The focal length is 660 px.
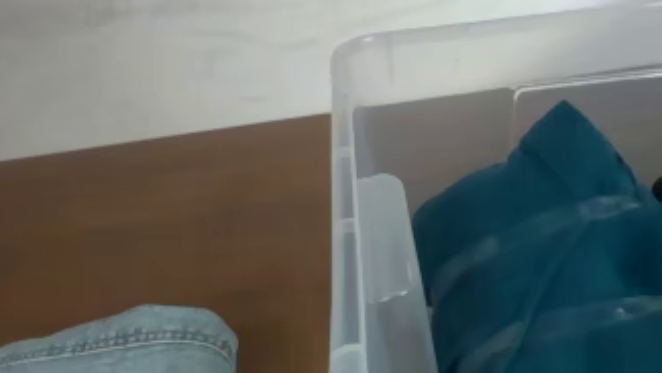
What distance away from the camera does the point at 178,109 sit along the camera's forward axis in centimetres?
61.4

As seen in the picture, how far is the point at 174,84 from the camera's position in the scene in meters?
0.604

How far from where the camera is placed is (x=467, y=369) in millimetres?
258

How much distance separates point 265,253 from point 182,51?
0.239 meters

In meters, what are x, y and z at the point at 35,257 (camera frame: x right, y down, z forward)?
(-0.210, 0.051, 0.474)

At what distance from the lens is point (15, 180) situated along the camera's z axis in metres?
0.590

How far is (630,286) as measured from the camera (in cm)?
26.0

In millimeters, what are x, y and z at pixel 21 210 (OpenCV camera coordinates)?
(-250, 20, 539)

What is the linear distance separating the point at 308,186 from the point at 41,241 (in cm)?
20.2

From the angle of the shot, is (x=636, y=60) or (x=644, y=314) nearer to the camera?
(x=644, y=314)

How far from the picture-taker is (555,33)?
346mm

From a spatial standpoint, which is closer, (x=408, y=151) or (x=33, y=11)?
(x=408, y=151)

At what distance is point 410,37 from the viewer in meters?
0.344

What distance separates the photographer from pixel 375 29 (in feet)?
1.934

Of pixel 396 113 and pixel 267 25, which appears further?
pixel 267 25

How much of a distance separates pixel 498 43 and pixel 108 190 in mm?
348

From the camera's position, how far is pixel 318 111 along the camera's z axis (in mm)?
622

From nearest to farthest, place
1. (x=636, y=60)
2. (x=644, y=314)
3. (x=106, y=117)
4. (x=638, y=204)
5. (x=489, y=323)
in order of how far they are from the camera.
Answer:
1. (x=644, y=314)
2. (x=489, y=323)
3. (x=638, y=204)
4. (x=636, y=60)
5. (x=106, y=117)

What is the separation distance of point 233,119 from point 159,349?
14.14 inches

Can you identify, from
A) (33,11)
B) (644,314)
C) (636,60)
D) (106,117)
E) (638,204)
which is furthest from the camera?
(106,117)

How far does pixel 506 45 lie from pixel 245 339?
21.4 centimetres

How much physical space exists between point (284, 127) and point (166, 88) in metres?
0.112

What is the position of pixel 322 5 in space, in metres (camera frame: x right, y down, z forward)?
(-0.007, -0.157, 0.578)
